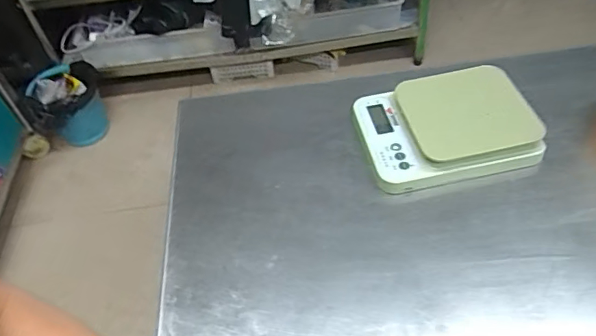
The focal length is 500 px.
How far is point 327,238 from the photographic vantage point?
539 mm

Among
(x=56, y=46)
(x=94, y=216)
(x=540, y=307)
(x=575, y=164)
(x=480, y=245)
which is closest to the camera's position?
(x=540, y=307)

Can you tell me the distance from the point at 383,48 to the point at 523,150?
1.58 metres

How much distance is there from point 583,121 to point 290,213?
38.6 cm

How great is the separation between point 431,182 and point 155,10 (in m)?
1.63

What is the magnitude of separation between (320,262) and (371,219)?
0.08 m

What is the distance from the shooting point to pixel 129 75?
2104 mm

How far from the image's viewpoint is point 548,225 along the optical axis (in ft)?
1.72

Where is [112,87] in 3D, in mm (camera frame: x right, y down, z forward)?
(-790, -341, 2145)

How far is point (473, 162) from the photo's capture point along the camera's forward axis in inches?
22.16

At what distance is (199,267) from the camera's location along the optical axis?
0.52 metres

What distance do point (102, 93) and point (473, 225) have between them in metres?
1.96

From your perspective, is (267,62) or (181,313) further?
(267,62)

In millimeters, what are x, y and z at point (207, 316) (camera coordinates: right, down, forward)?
(-89, 146, 488)

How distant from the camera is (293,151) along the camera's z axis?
62.3 cm

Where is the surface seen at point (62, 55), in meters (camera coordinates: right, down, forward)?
(-0.932, -0.443, 2.004)

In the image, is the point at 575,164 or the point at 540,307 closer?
the point at 540,307

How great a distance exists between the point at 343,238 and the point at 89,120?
5.498ft

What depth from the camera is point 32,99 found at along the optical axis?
6.214ft

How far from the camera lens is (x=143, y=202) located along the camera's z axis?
1.75 metres

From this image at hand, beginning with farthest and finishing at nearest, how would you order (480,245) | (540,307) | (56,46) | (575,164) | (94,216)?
1. (56,46)
2. (94,216)
3. (575,164)
4. (480,245)
5. (540,307)

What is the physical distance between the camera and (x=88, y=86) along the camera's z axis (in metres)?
1.97

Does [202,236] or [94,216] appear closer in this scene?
[202,236]
